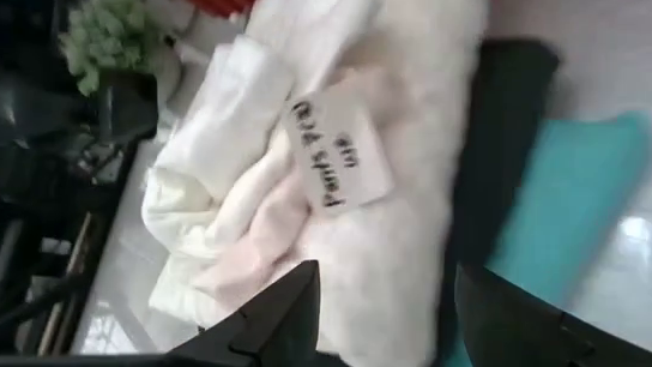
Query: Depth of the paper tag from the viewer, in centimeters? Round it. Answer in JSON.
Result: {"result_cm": 18}
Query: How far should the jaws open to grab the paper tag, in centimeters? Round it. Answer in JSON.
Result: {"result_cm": 4}
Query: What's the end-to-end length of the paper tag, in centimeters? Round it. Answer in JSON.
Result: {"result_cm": 6}
